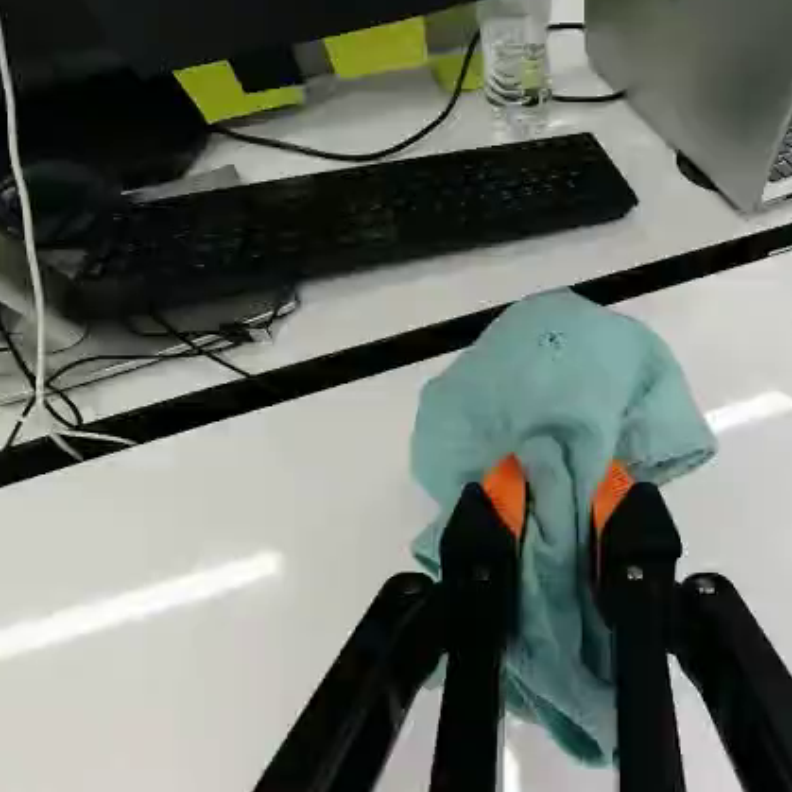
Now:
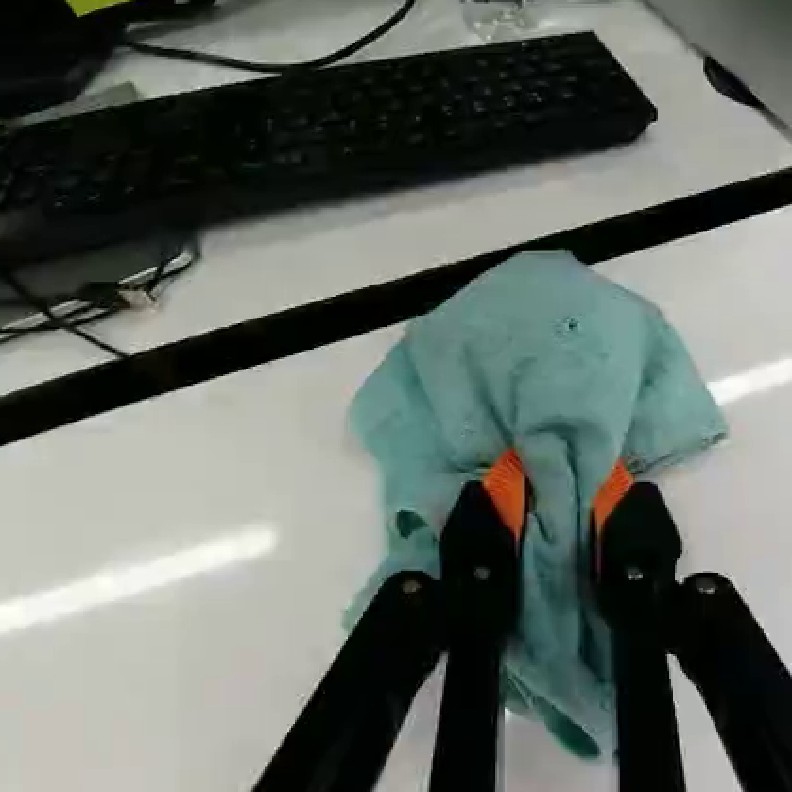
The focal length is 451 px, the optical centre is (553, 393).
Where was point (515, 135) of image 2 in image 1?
[534, 216]
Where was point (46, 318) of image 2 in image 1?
[188, 347]
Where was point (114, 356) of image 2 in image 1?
[240, 375]
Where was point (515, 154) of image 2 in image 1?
[533, 229]
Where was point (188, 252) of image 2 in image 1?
[293, 300]
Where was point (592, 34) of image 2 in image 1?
[590, 135]
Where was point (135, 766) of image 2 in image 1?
[274, 656]
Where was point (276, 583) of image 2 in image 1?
[370, 532]
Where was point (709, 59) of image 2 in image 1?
[680, 153]
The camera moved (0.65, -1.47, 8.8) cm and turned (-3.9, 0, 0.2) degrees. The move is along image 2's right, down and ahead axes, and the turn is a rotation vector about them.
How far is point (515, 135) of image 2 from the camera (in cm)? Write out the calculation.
In image 1: (534, 216)
Lens distortion: small
Corrected for the turn = (534, 216) rotated by (3.9, 0, -0.2) degrees = (533, 180)
Parallax in y = 180 − 135 = 45 px
Pixels from centre = 180 − 393 = -213 px
Depth = (focal length × move down − pixels from centre × move ahead) / parallax = (451 × (-1.47) − (-213) × 8.8) / 45 = (-662.97 − (-1874.4)) / 45 = 1211.43 / 45 = 26.9 cm
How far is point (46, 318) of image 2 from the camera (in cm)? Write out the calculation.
In image 1: (188, 347)
Lens distortion: too large to triangulate
Depth by eye ≈ 23.6 cm
